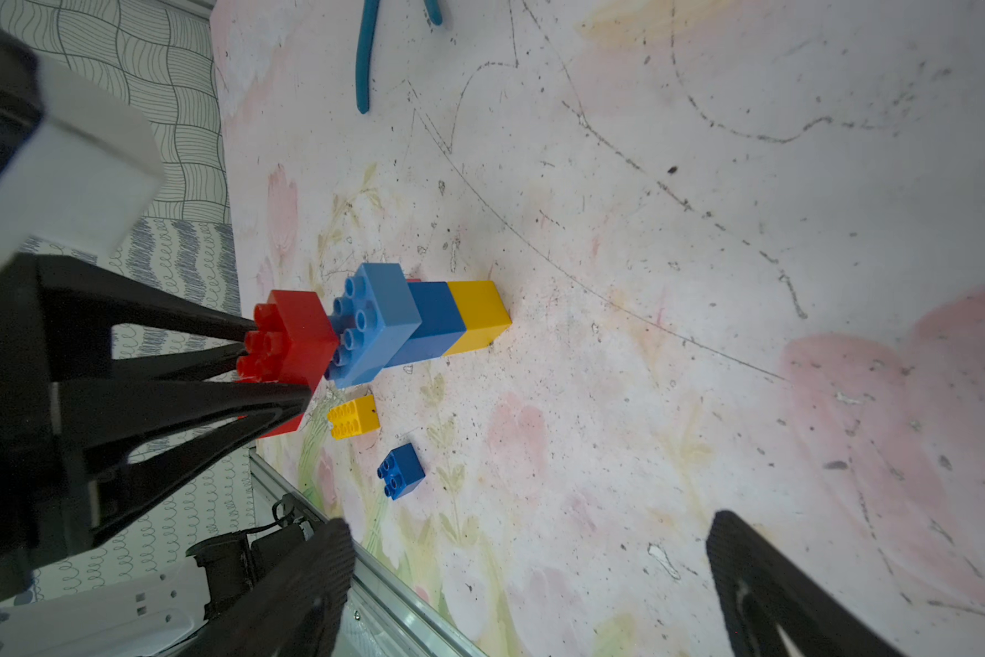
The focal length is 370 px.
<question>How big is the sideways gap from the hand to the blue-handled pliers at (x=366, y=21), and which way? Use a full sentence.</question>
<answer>Seen from the wrist camera, the blue-handled pliers at (x=366, y=21) is offset from the fingertips by 5.3 in left.</answer>
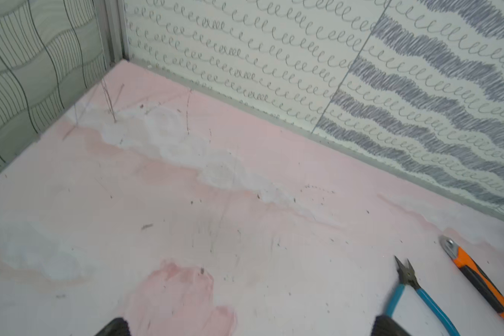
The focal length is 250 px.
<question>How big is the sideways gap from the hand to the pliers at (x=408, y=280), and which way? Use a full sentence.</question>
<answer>Seen from the wrist camera, the pliers at (x=408, y=280) is offset from the fingertips by 8.5 in right.</answer>
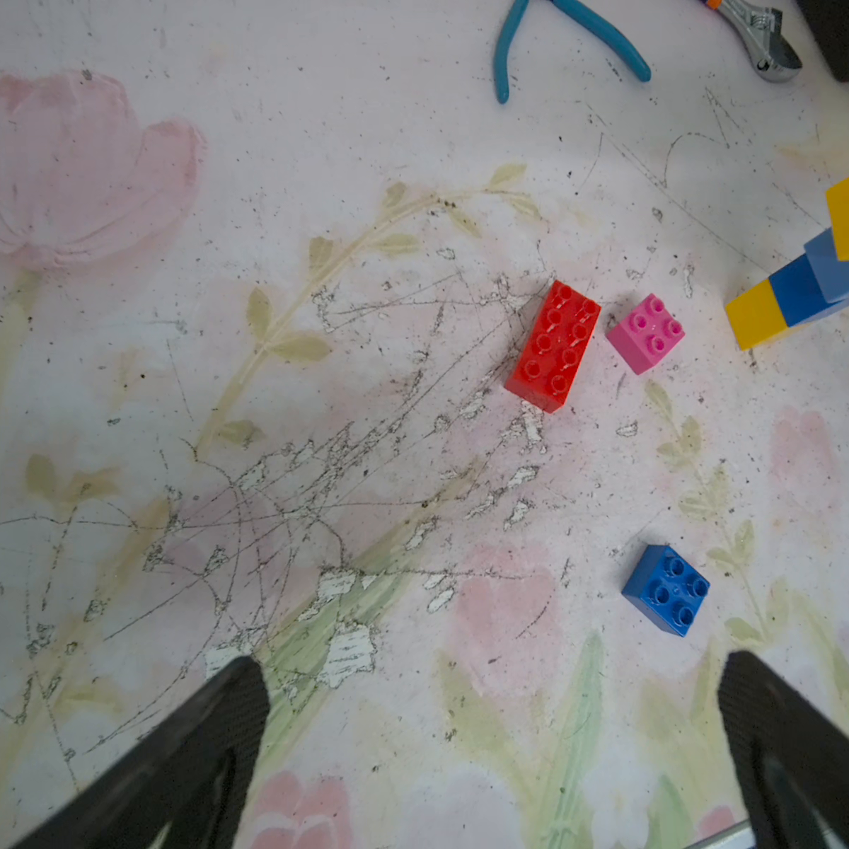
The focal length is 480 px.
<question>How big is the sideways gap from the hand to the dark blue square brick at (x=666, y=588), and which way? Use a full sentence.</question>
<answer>Seen from the wrist camera, the dark blue square brick at (x=666, y=588) is offset from the fingertips by 3.5 in right.</answer>
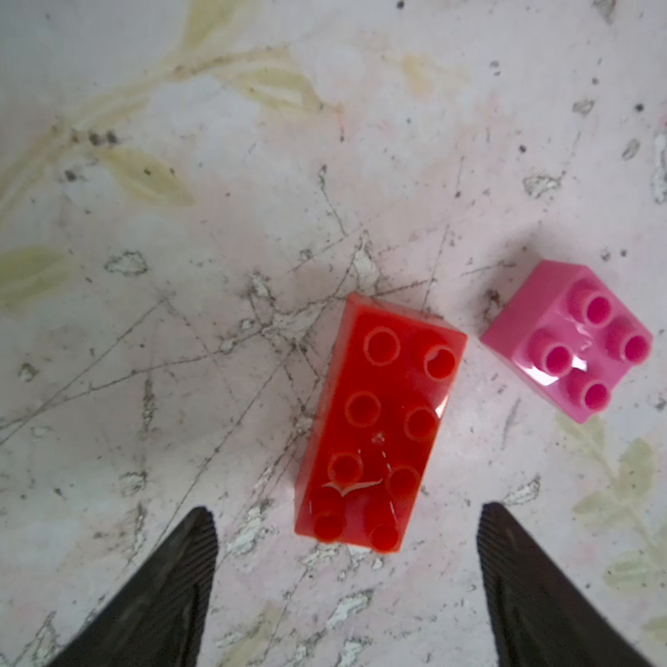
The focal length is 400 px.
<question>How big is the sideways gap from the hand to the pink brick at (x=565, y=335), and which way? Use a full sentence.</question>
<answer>Seen from the wrist camera, the pink brick at (x=565, y=335) is offset from the fingertips by 2.4 in right.</answer>
